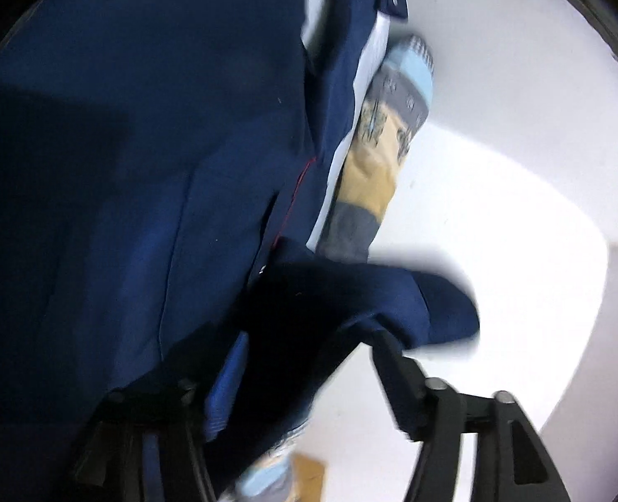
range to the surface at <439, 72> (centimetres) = 68
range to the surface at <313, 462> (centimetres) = 106
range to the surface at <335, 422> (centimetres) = 111
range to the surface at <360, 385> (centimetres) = 108
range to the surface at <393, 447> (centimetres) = 105
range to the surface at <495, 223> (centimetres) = 94
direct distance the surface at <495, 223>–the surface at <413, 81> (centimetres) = 79
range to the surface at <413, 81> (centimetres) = 50
